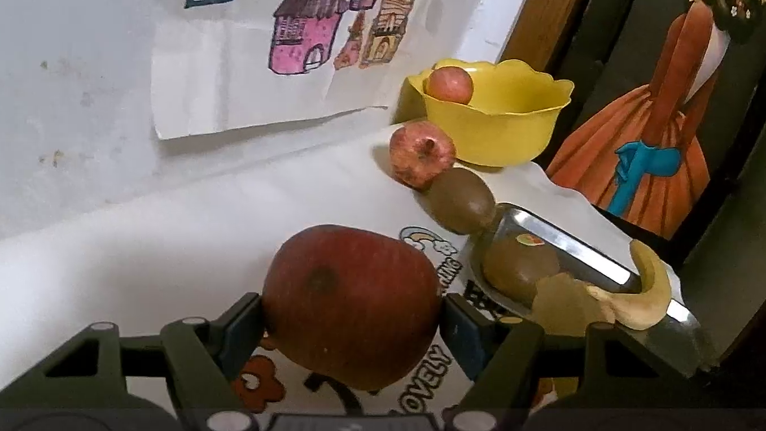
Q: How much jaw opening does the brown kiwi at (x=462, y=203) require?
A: Roughly 6.1 cm.
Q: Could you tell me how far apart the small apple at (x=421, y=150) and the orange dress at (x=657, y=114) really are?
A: Roughly 85.0 cm.
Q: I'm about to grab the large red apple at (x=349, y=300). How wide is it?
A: Roughly 5.8 cm.
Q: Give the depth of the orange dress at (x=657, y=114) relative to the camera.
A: Roughly 82.7 cm.
